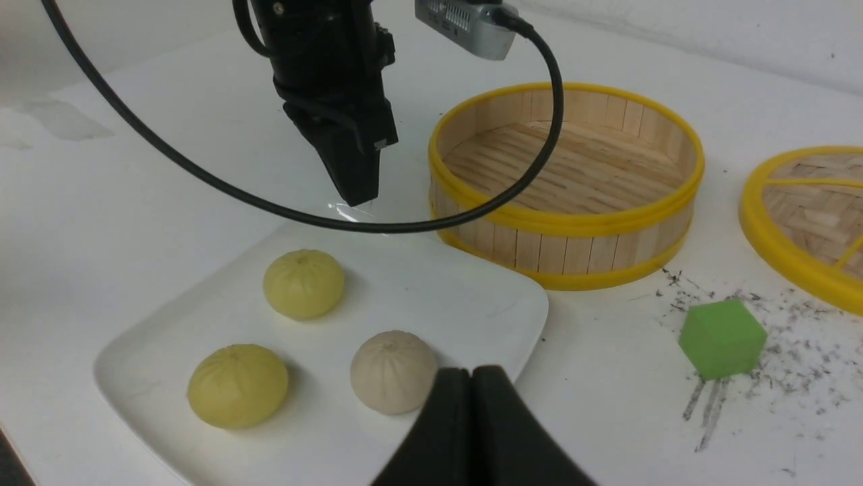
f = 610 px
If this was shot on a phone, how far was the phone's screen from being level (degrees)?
51
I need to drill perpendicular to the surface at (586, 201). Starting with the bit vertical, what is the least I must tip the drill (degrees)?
1
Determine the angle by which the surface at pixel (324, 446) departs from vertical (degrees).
89
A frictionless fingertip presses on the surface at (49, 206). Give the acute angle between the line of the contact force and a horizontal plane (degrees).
90
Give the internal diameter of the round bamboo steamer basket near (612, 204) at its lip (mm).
209
